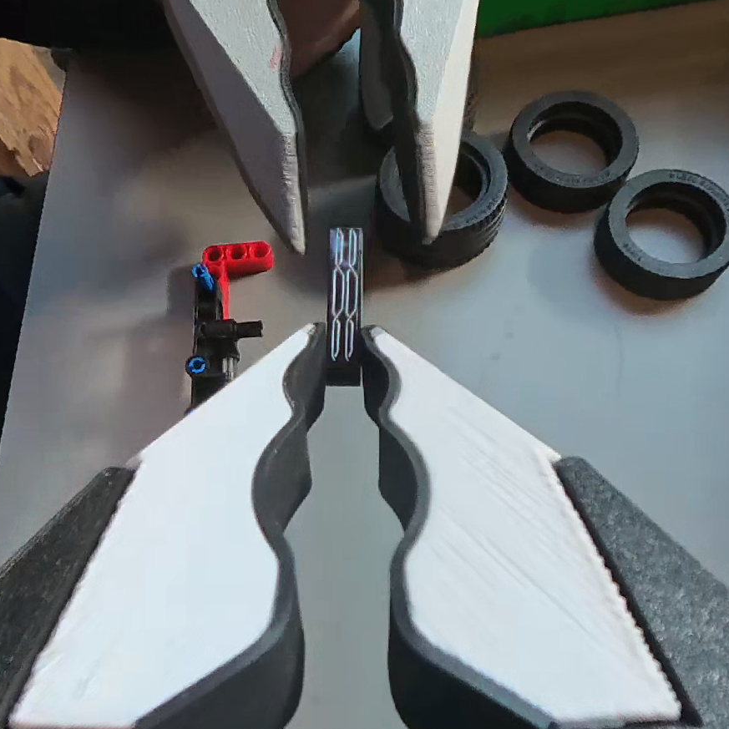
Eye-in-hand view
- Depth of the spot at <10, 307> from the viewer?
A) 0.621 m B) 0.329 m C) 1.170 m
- B
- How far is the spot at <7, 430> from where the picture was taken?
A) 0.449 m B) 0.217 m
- B
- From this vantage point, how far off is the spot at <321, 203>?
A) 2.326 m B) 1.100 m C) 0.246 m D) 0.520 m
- C
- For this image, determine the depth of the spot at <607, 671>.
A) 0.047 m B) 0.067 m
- B
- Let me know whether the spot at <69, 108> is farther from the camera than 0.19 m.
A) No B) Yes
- B
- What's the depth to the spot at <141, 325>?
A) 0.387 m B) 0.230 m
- B
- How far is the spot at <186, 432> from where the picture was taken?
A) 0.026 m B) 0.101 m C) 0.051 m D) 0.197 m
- B
